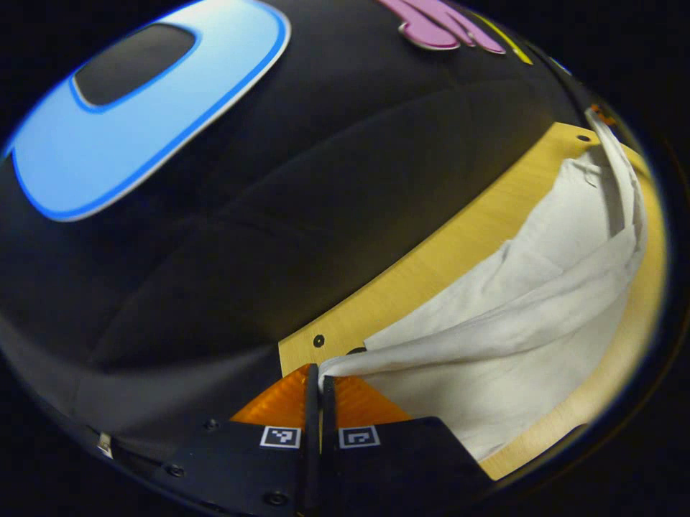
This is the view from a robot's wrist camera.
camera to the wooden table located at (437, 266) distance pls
13.0 inches from the camera.

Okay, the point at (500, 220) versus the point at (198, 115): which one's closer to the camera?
The point at (198, 115) is the nearer one.

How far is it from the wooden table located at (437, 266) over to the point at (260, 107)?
I'd say 12.5 inches.

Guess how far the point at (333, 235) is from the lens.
Maybe 9.9 inches.

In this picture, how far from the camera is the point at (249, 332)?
Around 11.9 inches.

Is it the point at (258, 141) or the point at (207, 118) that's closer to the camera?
Looks like the point at (207, 118).

